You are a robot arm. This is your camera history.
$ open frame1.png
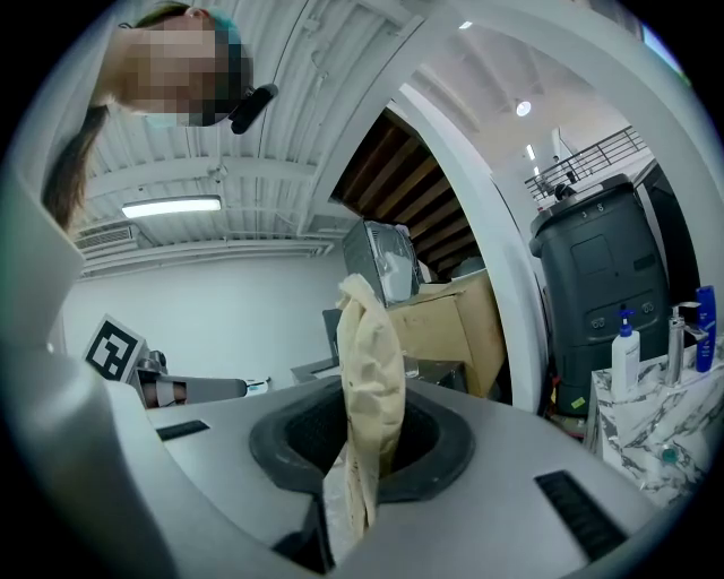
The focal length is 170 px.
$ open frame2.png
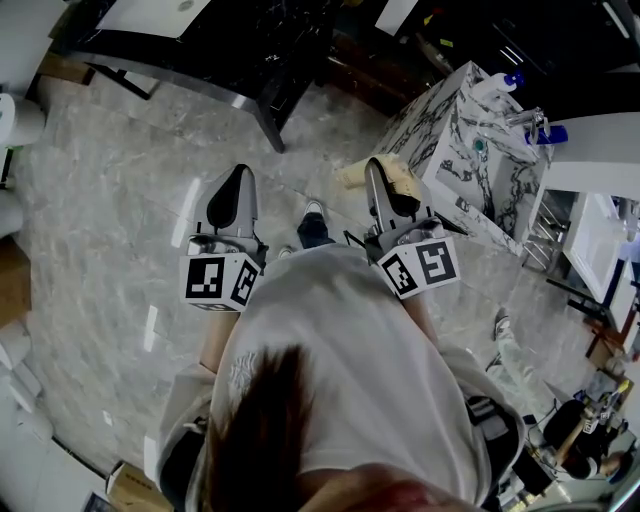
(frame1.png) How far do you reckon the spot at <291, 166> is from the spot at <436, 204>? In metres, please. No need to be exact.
Close to 1.8 m.
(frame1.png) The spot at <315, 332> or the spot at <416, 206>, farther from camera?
The farther one is the spot at <315, 332>.
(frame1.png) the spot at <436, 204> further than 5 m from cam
Nope.
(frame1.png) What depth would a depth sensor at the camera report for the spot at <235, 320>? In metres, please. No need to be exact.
It's about 2.3 m away.
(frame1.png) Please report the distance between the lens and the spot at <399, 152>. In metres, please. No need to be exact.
About 1.5 m.
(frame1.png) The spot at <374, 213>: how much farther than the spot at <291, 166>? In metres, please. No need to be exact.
Close to 0.8 m.
